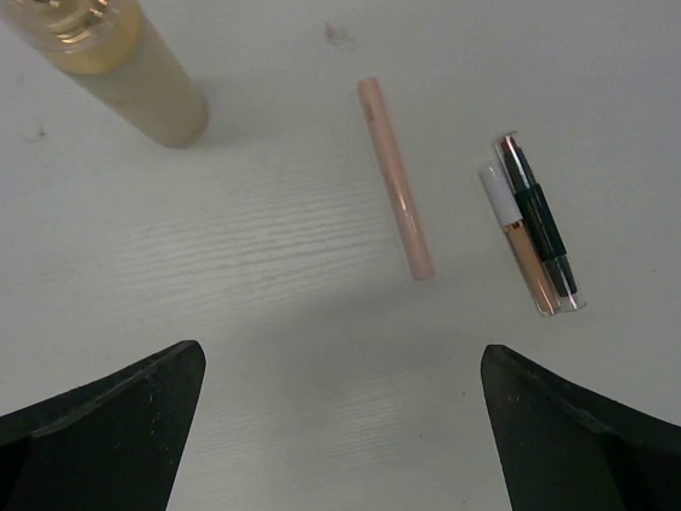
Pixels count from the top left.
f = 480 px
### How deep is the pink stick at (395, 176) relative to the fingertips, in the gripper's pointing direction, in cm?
Approx. 17 centimetres.

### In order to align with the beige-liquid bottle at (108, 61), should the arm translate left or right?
Left.

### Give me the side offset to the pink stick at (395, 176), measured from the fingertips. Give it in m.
Right by 0.03 metres.

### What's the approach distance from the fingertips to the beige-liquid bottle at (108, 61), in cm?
Approx. 10 centimetres.

